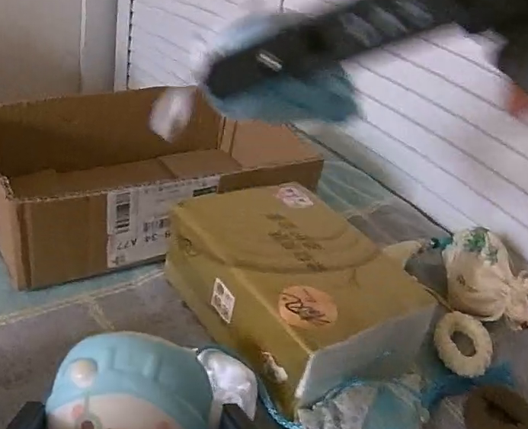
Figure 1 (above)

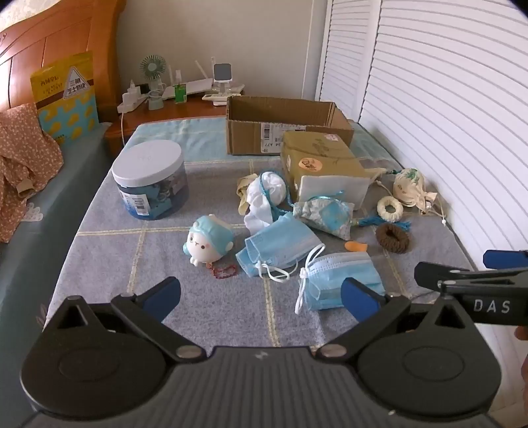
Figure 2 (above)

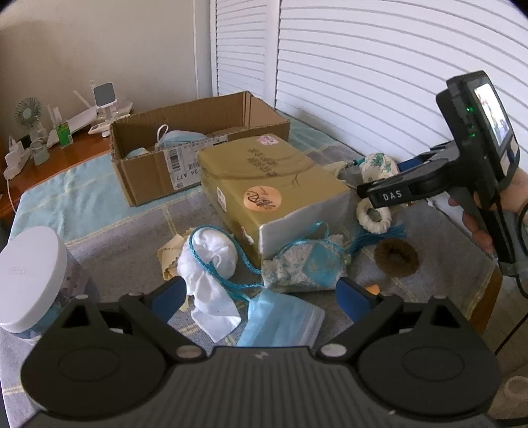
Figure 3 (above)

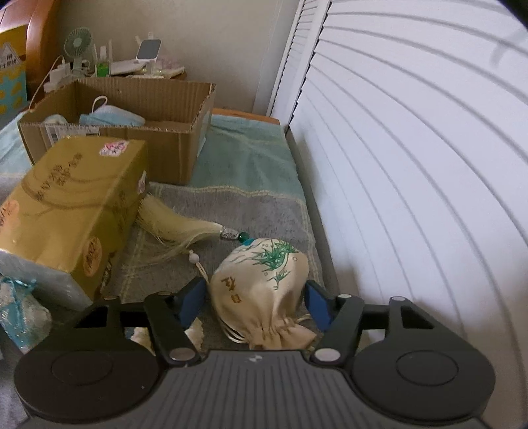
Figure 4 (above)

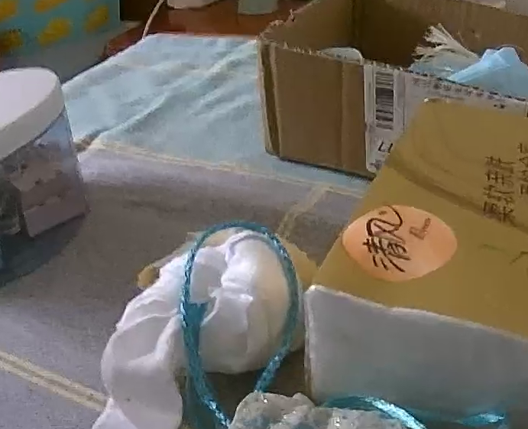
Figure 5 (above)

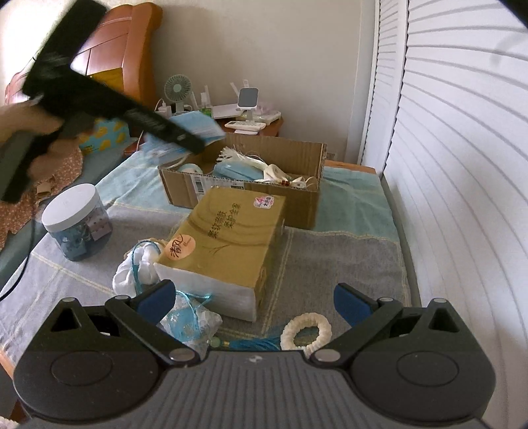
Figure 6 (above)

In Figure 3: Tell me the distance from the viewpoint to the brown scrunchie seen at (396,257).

Roughly 0.21 meters.

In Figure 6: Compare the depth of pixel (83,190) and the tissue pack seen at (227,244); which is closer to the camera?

The tissue pack seen at (227,244) is closer.

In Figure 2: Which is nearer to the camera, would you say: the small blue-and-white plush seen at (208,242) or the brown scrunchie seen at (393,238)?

Looks like the small blue-and-white plush.

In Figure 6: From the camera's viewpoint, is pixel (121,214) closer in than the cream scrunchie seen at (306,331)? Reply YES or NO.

NO

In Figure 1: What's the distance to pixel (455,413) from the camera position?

It's 0.31 meters away.

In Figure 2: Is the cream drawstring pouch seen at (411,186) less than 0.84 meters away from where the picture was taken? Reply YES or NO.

YES

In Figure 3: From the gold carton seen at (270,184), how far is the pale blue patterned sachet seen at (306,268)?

About 0.07 meters, straight-line.

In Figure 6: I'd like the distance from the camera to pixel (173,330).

Approximately 0.19 meters.

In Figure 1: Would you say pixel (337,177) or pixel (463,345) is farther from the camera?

Looks like pixel (337,177).

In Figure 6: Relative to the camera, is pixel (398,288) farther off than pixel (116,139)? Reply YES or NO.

NO

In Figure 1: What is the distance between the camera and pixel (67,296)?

The camera is 0.33 meters from pixel (67,296).

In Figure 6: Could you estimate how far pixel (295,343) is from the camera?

Roughly 0.19 meters from the viewpoint.

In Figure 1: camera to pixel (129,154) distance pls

Looks like 0.46 meters.

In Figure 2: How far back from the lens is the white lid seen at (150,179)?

That's 0.27 meters.

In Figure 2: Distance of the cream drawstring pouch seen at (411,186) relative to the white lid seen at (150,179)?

0.38 meters or so.

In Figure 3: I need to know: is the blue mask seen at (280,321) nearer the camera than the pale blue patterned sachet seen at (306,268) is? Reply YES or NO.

YES

